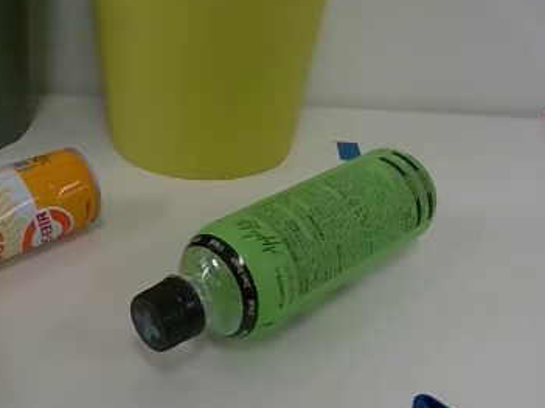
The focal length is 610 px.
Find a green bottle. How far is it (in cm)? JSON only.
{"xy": [261, 267], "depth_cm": 29.0}
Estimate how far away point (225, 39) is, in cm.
41.0
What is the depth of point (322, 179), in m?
0.346
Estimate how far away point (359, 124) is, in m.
0.583
